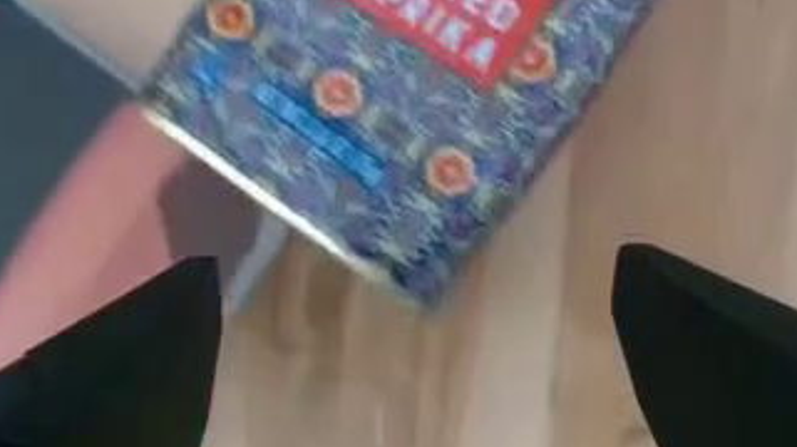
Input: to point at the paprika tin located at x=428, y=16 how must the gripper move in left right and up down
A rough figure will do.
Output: Jog 0 centimetres right and 3 centimetres up.
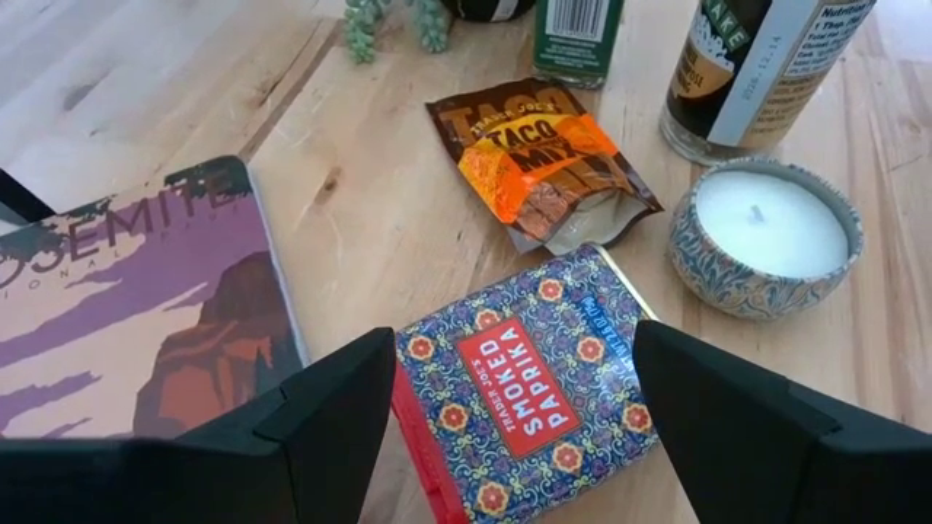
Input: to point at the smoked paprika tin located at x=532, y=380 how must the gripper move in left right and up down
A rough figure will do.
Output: Jog 1 centimetre right and 2 centimetres down.
